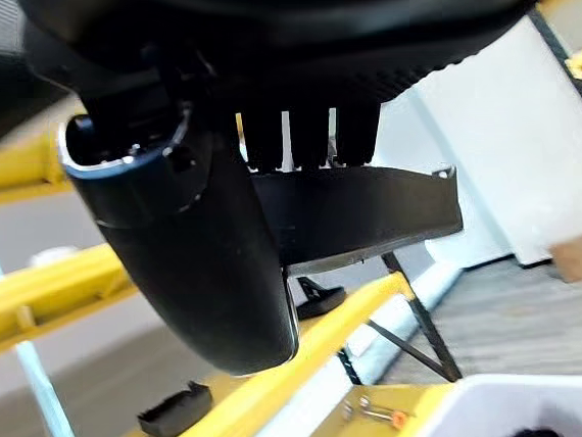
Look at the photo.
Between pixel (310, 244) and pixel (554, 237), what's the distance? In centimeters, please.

202.5 cm

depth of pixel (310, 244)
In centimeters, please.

9.9 cm

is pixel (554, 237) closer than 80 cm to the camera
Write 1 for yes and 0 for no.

0

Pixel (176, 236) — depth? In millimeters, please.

67 mm

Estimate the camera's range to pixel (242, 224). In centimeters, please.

7.4 cm

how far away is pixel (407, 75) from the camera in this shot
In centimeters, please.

7.1 cm

